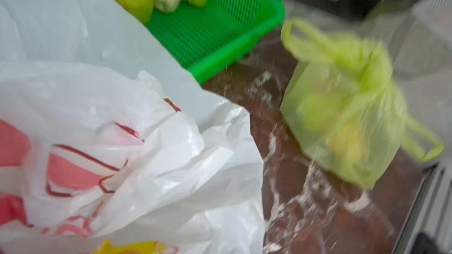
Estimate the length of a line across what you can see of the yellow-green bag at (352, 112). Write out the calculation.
Actual size ~ 25.2 cm
Opposite edges: (295, 19), (386, 168)
Size in the image = sqrt((386 - 295)**2 + (168 - 19)**2) = 175 px
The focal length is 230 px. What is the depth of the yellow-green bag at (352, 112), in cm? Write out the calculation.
Depth = focal length * actual size / size in the image = 230 * 25.2 / 175 = 33.1 cm
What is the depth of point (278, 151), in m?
0.403
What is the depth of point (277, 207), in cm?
35.3
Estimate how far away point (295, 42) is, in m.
0.334
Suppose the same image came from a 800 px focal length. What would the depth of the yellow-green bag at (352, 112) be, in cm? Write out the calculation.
Depth = focal length * actual size / size in the image = 800 * 25.2 / 175 = 115.2 cm
